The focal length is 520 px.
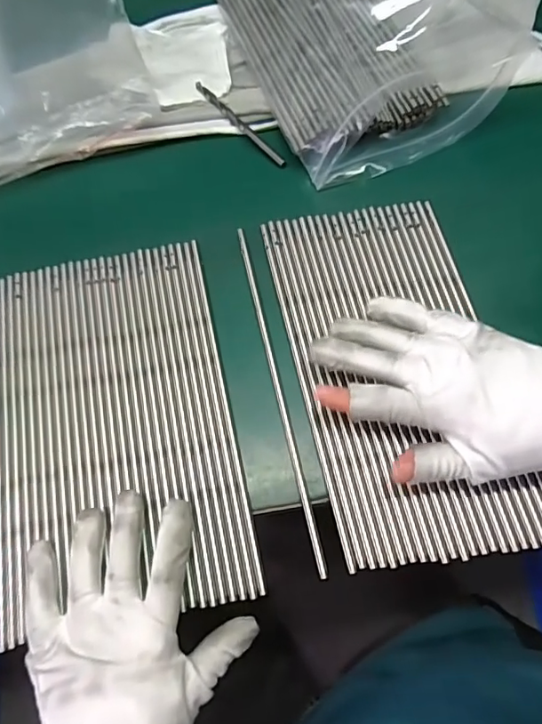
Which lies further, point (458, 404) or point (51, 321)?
point (51, 321)

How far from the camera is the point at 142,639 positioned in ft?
0.94

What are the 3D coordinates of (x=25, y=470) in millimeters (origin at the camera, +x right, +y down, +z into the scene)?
(-163, 72, 343)

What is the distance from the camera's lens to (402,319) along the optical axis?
344 mm

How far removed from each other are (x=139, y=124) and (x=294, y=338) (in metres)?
0.22

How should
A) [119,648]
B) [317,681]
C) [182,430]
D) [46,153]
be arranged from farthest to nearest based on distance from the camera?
[317,681], [46,153], [182,430], [119,648]

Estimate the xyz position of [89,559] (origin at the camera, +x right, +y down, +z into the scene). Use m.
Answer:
(-0.108, 0.117, 0.308)

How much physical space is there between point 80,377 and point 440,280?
266 mm

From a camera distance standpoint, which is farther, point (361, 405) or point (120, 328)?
point (120, 328)

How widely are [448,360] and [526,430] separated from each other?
5.7 centimetres

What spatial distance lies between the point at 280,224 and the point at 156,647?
0.30 m

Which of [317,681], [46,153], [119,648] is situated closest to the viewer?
[119,648]

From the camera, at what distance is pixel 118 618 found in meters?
0.29

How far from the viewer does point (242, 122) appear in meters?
0.43

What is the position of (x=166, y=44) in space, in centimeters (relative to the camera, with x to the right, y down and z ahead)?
(-9.4, -28.5, 46.5)

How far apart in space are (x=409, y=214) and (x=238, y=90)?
0.18m

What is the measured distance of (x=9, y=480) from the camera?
1.118ft

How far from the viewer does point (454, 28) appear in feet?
1.46

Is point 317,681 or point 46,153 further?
point 317,681

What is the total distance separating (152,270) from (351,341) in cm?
16.6

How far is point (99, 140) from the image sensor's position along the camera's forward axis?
16.70 inches

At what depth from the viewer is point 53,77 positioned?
449mm

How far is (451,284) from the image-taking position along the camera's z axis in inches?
14.70
